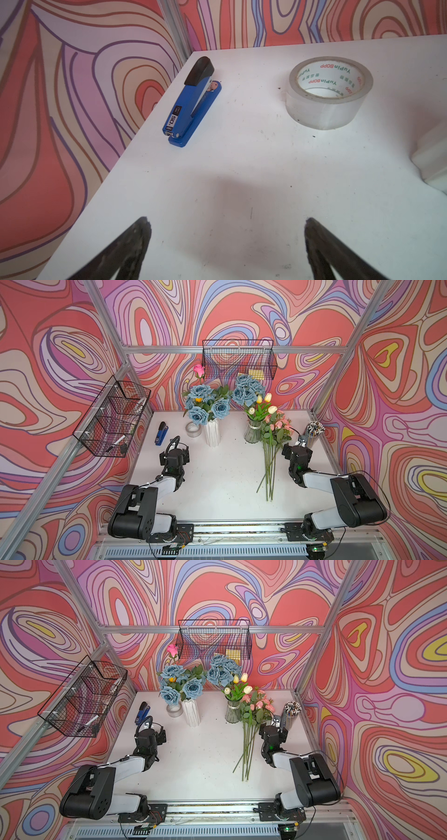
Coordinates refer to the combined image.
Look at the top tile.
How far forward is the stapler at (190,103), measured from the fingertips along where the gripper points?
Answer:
18.7 cm
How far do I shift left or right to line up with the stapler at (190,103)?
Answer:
5.4 cm left
